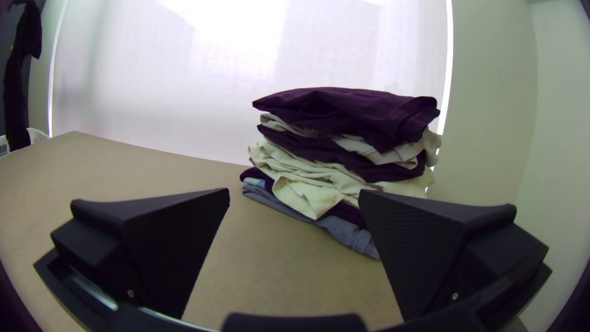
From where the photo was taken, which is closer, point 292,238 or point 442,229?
point 442,229

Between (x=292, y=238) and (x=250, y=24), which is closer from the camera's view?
(x=292, y=238)

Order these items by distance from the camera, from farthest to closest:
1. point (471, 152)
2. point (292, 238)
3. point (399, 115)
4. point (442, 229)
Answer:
point (471, 152), point (292, 238), point (399, 115), point (442, 229)

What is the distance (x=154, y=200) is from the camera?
0.060 meters

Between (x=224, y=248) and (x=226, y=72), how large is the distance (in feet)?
1.568

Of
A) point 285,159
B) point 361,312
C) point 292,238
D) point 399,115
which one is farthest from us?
point 285,159

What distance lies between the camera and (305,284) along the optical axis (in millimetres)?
206

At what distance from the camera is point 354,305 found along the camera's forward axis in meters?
0.175

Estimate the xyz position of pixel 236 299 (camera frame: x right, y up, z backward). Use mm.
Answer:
(-62, -167, -169)

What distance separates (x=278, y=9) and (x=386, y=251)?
0.629 meters

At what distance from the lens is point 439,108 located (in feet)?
2.007

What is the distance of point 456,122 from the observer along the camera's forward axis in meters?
0.557

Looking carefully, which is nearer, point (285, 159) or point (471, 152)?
point (285, 159)

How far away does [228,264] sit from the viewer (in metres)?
0.220

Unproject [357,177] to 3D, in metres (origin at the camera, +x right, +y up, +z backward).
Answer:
(0.090, -0.054, -0.295)

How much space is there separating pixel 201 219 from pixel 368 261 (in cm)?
26.4

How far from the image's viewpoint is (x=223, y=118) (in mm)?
593

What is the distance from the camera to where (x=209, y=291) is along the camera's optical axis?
170mm

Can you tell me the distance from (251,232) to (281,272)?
0.291 feet

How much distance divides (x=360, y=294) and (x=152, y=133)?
71.5 centimetres

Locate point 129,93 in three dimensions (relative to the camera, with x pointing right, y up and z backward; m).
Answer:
(-0.588, 0.170, -0.562)

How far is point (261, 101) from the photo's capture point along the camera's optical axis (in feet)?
1.288

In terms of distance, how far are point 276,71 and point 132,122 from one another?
0.539 metres
